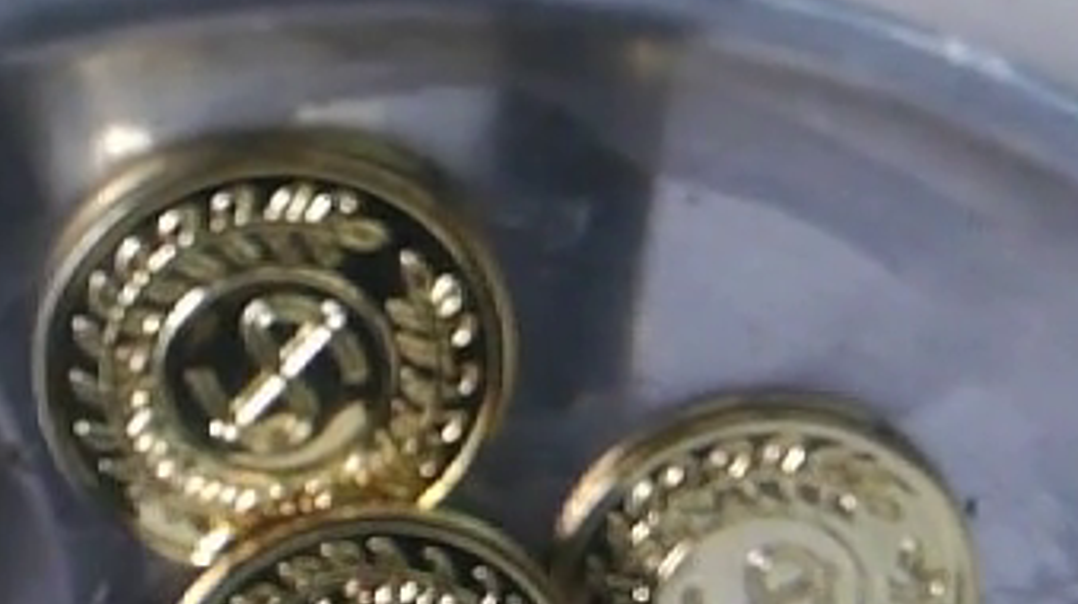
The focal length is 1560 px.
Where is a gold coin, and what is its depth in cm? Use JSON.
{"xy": [271, 325], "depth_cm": 11.3}
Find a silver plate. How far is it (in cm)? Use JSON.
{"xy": [745, 182], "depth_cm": 11.4}
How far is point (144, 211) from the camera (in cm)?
11.0
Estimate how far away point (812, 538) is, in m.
0.12
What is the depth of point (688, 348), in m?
0.12
